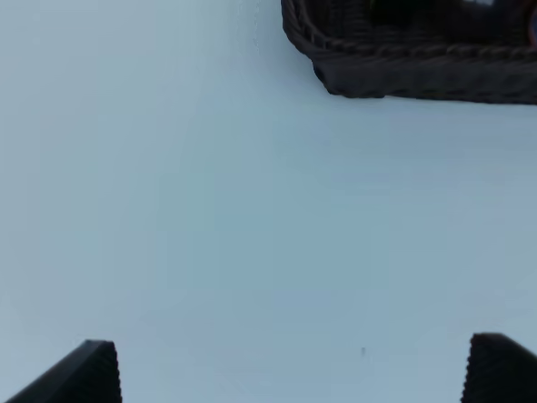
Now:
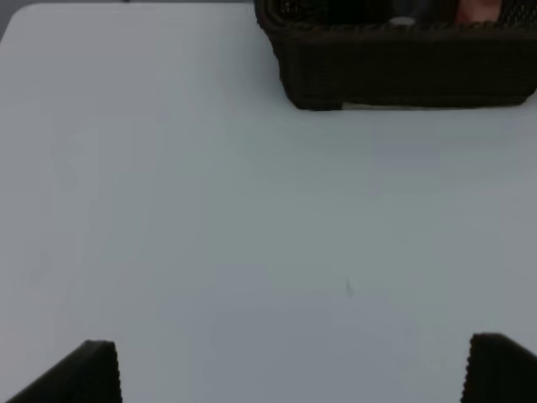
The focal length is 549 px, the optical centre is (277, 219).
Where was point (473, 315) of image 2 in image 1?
hidden
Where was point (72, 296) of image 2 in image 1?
[68, 346]
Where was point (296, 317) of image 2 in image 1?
[294, 386]
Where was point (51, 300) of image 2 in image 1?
[47, 351]
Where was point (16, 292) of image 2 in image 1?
[12, 339]
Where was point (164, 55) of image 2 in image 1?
out of view
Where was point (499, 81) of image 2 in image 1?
out of view
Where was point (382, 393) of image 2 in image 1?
out of view
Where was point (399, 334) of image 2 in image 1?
out of view
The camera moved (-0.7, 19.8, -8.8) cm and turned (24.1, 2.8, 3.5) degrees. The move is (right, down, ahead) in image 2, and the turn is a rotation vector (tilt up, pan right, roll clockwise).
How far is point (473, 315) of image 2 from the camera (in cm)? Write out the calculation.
Same point in image 1: hidden, so can't triangulate
Depth by eye ≈ 40.5 cm
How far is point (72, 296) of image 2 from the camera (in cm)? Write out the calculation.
Same point in image 1: (68, 346)
Lens distortion: small
Corrected for the turn = (68, 346) rotated by (-24.1, -2.8, -3.5) degrees = (2, 660)
Shift in y = 660 - 296 = 364 px
Pixels from centre = 660 - 219 = 441 px
Depth = (focal length * move down - pixels from centre * move ahead) / shift = (549 * 19.8 - 441 * (-8.8)) / 364 = (10870.2 - (-3880.8)) / 364 = 14751 / 364 = 40.5 cm
